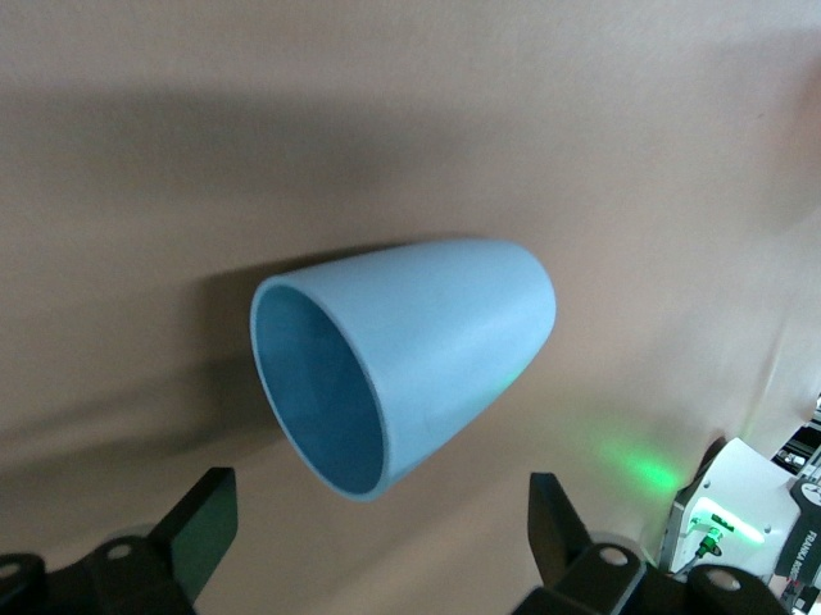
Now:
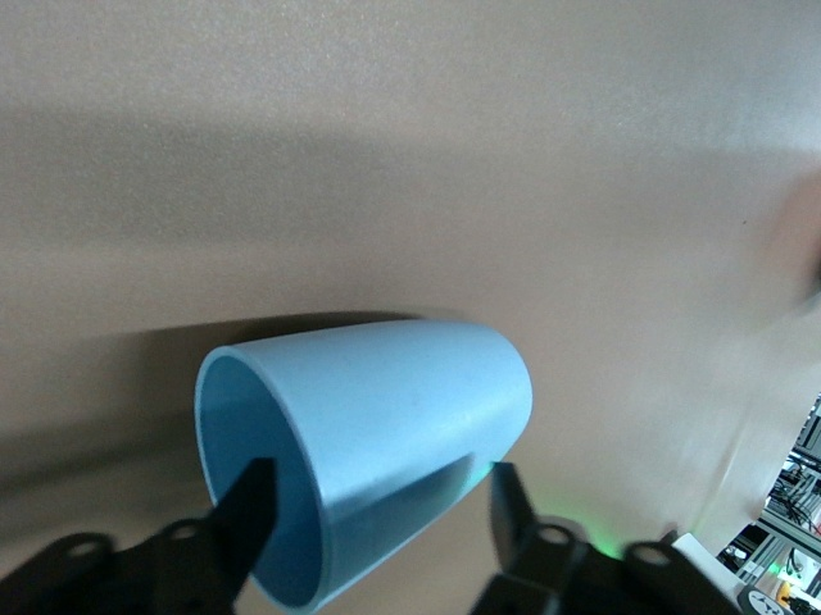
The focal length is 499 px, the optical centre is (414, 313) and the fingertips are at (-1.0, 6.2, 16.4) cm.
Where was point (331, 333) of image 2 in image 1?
[367, 257]
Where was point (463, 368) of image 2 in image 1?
[488, 277]
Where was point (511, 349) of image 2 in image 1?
[530, 258]
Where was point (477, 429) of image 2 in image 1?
[504, 333]
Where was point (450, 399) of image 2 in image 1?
[476, 305]
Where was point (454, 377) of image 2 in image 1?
[478, 285]
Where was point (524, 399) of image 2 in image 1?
[547, 305]
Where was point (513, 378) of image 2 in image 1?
[535, 285]
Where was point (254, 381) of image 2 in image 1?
[305, 302]
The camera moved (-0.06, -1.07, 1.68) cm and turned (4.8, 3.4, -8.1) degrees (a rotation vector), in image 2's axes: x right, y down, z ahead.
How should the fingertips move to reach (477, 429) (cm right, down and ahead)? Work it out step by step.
Match in image 1: (504, 333)
Lens distortion: small
Corrected for the turn = (504, 333) rotated by (-4.8, -3.4, 8.1) degrees = (468, 385)
Parallax in y = 385 - 429 = -44 px
Pixels from centre = 385 - 313 = 72 px
Depth = (focal length · move down - pixels from centre · move ahead) / parallax = (499 · (-1.07) - 72 · 1.68) / (-44) = (-533.93 - 120.96) / (-44) = -654.89 / (-44) = 14.9 cm
Right of the camera = (x - centre x) · depth / focal length = (477 - 414) · 14.9 / 499 = 1.9 cm
Down from the camera = (y - centre y) · depth / focal length = (429 - 313) · 14.9 / 499 = 3.5 cm
Offset = (right, down, depth) - fingertips = (1.9, 3.5, 14.9) - (-1.0, 6.2, 16.4) = (2.9, -2.7, -1.5) cm
If I closed now, would that point be between the fingertips? no
